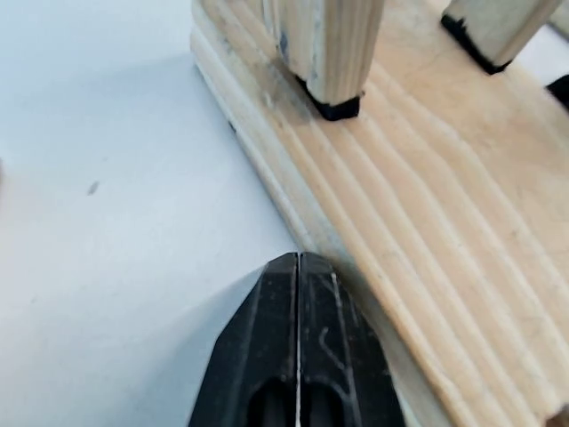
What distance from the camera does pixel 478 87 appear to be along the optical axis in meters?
0.110

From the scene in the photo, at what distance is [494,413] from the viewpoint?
67mm

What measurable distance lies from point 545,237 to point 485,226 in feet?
0.073

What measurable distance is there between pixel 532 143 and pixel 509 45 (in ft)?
0.133

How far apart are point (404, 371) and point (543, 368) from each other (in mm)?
39

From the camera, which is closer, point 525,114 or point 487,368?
point 487,368

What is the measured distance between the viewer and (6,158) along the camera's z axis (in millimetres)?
97

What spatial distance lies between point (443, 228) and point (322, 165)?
43mm

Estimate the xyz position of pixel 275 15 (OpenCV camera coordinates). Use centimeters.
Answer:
(-0.5, -6.1, 7.6)

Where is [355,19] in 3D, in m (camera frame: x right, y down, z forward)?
(0.015, -0.050, 0.063)

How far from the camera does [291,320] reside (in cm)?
6.3

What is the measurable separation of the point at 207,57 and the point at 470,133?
108mm

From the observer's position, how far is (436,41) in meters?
0.114

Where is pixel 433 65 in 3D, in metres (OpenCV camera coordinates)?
(0.057, -0.068, 0.109)

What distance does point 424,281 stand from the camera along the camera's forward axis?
0.253 ft

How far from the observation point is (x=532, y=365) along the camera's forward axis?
73 millimetres

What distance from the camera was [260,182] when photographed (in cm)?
11.4

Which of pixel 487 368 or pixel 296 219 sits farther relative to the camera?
pixel 296 219

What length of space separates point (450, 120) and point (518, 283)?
61 mm

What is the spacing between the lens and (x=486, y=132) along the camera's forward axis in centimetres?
10.2
